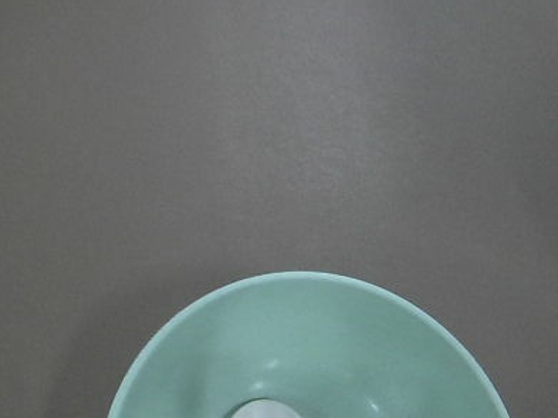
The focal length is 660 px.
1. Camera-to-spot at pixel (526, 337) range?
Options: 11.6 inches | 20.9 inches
11.6 inches
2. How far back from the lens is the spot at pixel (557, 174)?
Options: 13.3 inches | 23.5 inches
13.3 inches
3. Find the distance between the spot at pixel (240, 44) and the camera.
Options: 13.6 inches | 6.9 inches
13.6 inches
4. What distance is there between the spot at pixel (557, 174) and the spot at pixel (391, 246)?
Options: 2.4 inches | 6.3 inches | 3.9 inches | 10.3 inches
3.9 inches
